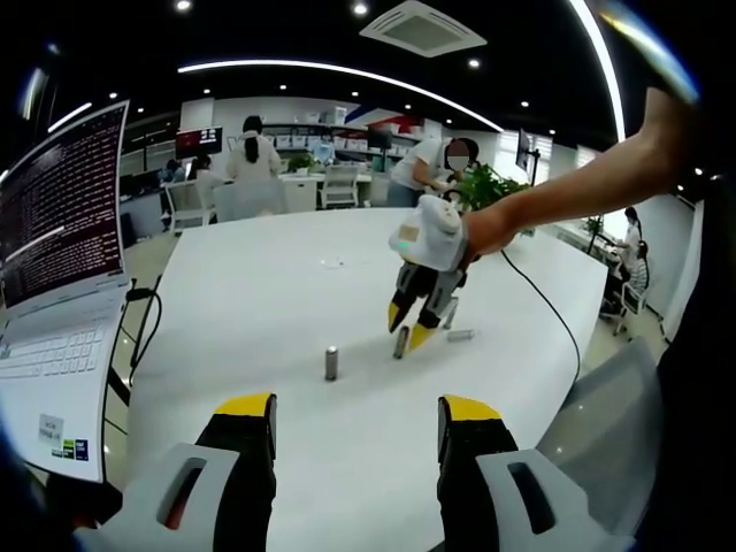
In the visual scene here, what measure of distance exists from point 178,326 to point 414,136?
22.858 ft

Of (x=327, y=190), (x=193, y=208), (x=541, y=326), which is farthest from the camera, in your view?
(x=327, y=190)

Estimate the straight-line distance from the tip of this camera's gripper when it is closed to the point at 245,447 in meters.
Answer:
0.069

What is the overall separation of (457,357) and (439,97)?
550.7 cm

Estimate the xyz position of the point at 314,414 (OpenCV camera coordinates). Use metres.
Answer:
(-0.058, 0.158, 0.267)

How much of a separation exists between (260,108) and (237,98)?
0.683m

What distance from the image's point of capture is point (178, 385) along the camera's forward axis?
0.257m

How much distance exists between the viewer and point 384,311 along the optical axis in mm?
474

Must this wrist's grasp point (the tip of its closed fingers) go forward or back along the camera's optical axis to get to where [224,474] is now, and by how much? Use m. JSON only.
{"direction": "back", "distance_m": 0.071}

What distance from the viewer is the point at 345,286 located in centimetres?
54.1

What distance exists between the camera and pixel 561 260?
961 millimetres

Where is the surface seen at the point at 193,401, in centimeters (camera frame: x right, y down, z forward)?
(-22.7, 15.6, 24.4)

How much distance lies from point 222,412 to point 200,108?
6.475 meters

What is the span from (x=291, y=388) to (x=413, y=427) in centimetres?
16.7

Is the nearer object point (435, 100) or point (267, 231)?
point (267, 231)

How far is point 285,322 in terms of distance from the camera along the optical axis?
41.8cm

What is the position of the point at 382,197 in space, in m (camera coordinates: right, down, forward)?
(0.215, -0.944, 2.437)

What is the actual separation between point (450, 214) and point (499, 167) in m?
6.452

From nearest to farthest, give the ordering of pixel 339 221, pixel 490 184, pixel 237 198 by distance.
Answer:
pixel 490 184, pixel 339 221, pixel 237 198

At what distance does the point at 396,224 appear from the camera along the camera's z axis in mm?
1051

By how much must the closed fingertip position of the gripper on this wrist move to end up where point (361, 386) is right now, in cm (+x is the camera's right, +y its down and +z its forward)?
(-0.4, 7.8, 19.7)

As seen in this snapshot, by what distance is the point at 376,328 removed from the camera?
42.6cm

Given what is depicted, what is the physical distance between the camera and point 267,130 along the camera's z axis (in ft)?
14.409

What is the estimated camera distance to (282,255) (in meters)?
0.668

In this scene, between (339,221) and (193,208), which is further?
(193,208)

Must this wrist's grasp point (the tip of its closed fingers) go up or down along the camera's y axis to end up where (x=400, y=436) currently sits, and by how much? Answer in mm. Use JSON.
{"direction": "down", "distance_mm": 120}

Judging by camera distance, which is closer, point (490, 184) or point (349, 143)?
point (490, 184)
